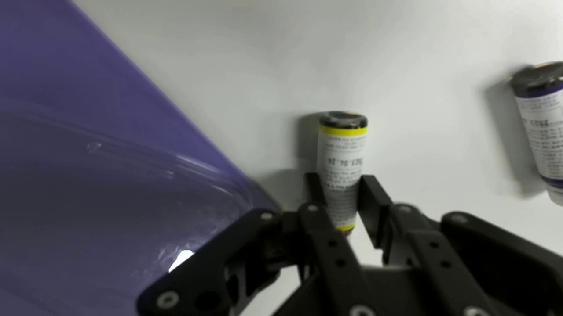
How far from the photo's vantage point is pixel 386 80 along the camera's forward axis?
0.164 metres

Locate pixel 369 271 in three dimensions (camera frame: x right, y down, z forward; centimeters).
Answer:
(2.5, 3.3, 9.5)

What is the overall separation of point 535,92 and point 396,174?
0.244 ft

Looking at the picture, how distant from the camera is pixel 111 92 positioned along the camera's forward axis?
0.534 ft

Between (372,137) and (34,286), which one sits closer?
(372,137)

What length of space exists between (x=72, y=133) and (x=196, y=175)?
67 mm

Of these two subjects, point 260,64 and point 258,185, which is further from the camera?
point 258,185

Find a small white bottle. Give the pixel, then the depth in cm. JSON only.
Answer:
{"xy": [341, 154], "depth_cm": 15.5}

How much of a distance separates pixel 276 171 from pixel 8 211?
6.08 inches

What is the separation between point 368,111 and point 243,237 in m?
0.100

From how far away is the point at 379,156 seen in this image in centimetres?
17.9

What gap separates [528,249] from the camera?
0.338 ft

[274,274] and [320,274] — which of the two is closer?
[320,274]

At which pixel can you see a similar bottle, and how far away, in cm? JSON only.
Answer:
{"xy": [545, 131], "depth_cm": 15.7}

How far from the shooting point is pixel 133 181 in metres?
0.180

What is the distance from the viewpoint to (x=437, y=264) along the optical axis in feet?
0.292

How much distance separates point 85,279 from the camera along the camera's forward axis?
20.2 centimetres

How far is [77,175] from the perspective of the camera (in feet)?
0.583

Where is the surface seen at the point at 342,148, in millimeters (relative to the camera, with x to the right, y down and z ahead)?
(28, -5, 154)
